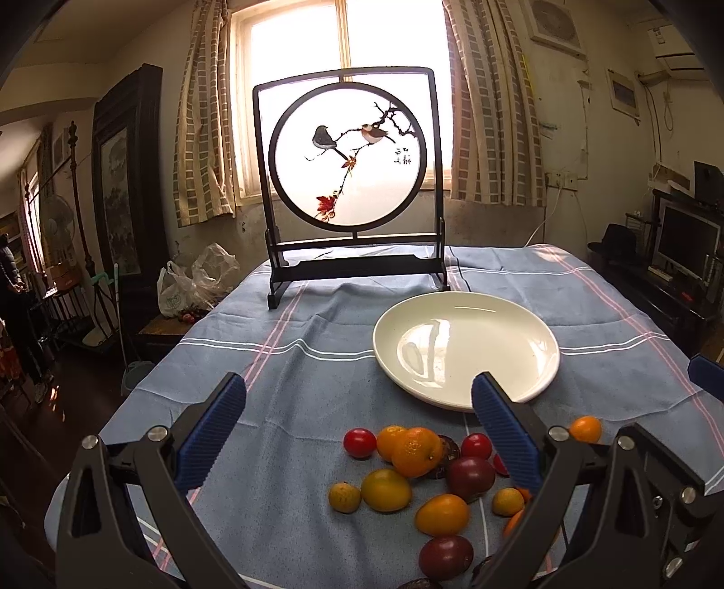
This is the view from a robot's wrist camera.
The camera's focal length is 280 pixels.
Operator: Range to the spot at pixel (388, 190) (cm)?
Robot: Around 50.3 cm.
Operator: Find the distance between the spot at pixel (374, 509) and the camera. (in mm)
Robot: About 174 mm.
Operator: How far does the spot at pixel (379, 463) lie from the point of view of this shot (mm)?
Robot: Approximately 224 mm.
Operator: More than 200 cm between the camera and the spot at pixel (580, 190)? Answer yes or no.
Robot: No.
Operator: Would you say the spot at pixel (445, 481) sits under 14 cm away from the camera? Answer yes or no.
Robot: No.
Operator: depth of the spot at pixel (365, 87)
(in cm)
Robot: That's 40.8 cm.
